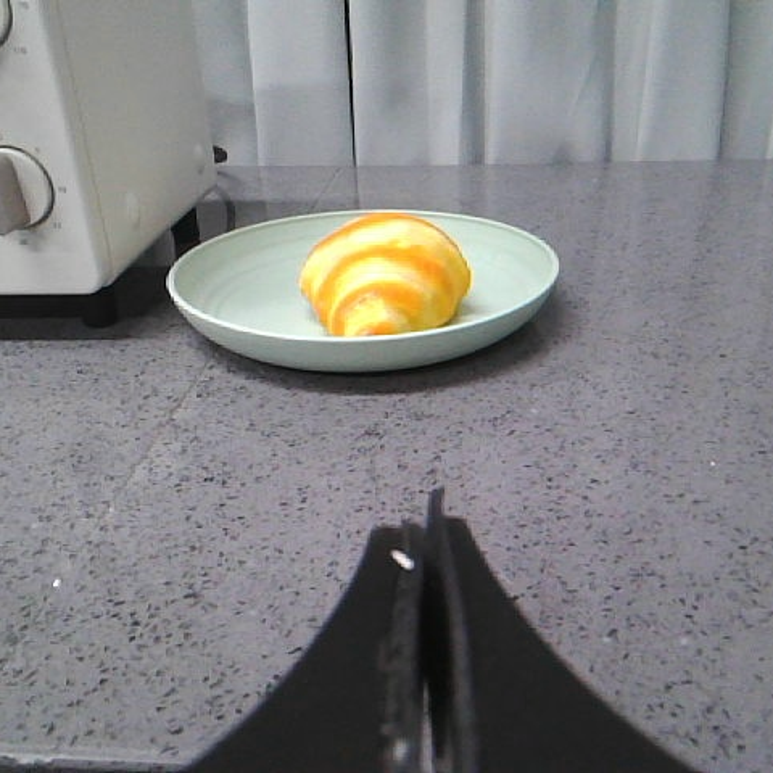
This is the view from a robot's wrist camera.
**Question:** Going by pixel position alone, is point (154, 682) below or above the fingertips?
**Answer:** below

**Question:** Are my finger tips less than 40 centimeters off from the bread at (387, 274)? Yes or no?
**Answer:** yes

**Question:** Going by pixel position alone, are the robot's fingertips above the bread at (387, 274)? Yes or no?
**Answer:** no

